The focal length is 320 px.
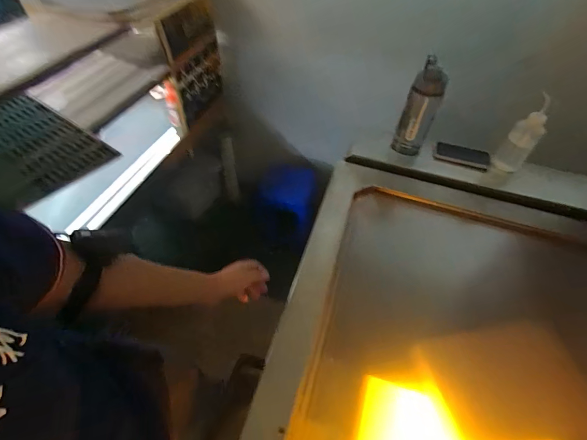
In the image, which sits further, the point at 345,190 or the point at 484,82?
the point at 484,82

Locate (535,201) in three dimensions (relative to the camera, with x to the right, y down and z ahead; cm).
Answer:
(70.0, -5.3, 92.2)

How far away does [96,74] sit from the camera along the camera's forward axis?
117.5cm

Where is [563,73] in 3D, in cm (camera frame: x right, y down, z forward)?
(109.7, -59.3, 129.5)

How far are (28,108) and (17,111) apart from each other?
0.030 metres

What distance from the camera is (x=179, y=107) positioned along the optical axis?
1562 millimetres

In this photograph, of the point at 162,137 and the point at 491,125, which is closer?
the point at 491,125

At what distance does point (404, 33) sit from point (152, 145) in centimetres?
141.1

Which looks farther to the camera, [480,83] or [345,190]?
[480,83]

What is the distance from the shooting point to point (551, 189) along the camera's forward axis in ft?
3.740

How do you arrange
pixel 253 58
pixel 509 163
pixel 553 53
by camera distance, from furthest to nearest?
1. pixel 253 58
2. pixel 553 53
3. pixel 509 163

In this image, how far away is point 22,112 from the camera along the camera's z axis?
3.262 ft

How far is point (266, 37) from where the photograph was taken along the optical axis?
1525 millimetres

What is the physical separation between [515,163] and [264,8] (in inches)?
46.68

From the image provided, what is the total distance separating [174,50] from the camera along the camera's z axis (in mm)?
1440

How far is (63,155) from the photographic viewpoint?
0.928 metres

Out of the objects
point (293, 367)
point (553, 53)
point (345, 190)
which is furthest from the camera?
point (553, 53)

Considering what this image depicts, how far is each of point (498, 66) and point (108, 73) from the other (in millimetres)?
1620

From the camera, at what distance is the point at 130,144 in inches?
70.11

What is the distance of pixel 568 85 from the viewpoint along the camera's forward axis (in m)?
1.302

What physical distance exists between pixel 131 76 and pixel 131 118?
2.026 ft

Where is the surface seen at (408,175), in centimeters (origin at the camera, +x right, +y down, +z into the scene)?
(34.9, -13.6, 96.9)

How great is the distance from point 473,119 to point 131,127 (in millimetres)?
1770
